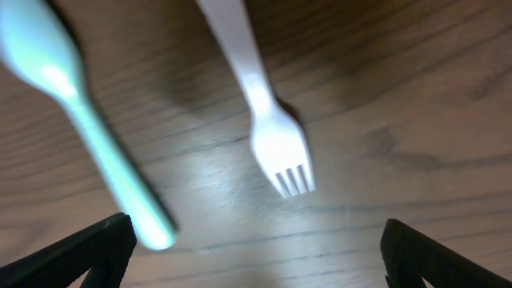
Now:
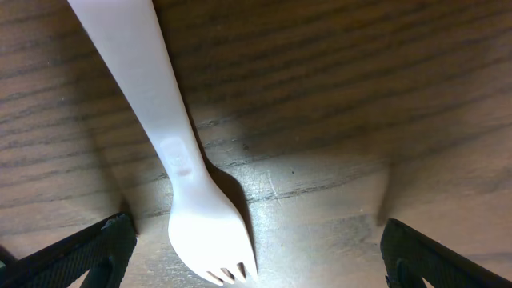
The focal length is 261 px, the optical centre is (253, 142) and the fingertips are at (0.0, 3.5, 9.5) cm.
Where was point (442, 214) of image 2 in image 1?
[446, 121]
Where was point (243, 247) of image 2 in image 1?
[304, 156]
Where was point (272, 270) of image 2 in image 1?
[325, 181]
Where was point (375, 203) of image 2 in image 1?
[393, 116]
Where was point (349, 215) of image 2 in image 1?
[375, 128]
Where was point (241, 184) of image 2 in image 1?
[299, 109]
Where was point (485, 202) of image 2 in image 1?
[479, 108]
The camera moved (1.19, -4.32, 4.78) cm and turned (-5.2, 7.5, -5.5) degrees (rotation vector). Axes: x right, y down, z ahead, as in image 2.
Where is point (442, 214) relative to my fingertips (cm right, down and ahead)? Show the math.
Match in image 1: (446, 121)
Lens distortion: small
Corrected for the turn = (446, 121) rotated by (5.2, -7.5, 5.5) degrees = (401, 115)
Parallax in y = 115 - 214 = -99 px
Pixels from centre = 115 - 142 = -27 px
Depth = (focal length * move down - pixels from centre * move ahead) / parallax = (261 * (-4.32) - (-27) * 4.78) / (-99) = (-1127.52 - (-129.06)) / (-99) = -998.46 / (-99) = 10.1 cm
Right of the camera = (x - centre x) * depth / focal length = (442 - 253) * 10.1 / 261 = 7.3 cm
Down from the camera = (y - centre y) * depth / focal length = (214 - 142) * 10.1 / 261 = 2.8 cm
From the fingertips = (right, down, depth) - fingertips = (7.3, 2.8, 10.1) - (0.0, 3.5, 9.5) = (7.3, -0.7, 0.6) cm
Between the fingers? no
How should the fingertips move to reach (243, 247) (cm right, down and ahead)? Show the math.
Match in image 1: (304, 156)
Lens distortion: small
Corrected for the turn = (304, 156) rotated by (5.2, -7.5, 5.5) degrees = (269, 135)
Parallax in y = 135 - 247 = -112 px
Pixels from centre = 135 - 142 = -7 px
Depth = (focal length * move down - pixels from centre * move ahead) / parallax = (261 * (-4.32) - (-7) * 4.78) / (-112) = (-1127.52 - (-33.46)) / (-112) = -1094.06 / (-112) = 9.8 cm
Right of the camera = (x - centre x) * depth / focal length = (243 - 253) * 9.8 / 261 = -0.4 cm
Down from the camera = (y - centre y) * depth / focal length = (247 - 142) * 9.8 / 261 = 3.9 cm
From the fingertips = (right, down, depth) - fingertips = (-0.4, 3.9, 9.8) - (0.0, 3.5, 9.5) = (-0.4, 0.4, 0.3) cm
Between the fingers? yes
